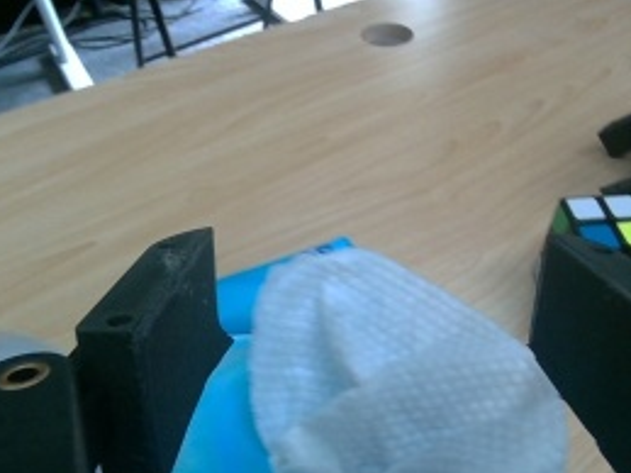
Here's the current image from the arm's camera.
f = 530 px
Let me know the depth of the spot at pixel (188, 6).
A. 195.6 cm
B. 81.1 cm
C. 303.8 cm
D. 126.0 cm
A.
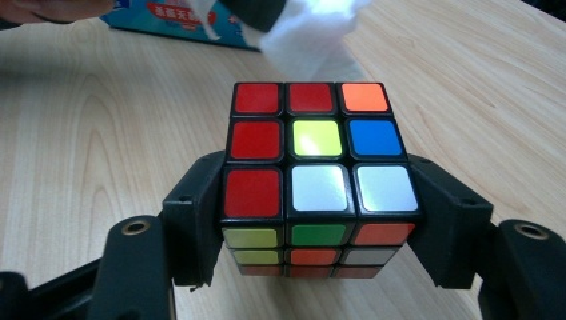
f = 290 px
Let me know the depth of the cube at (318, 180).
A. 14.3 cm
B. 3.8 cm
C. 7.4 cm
C.
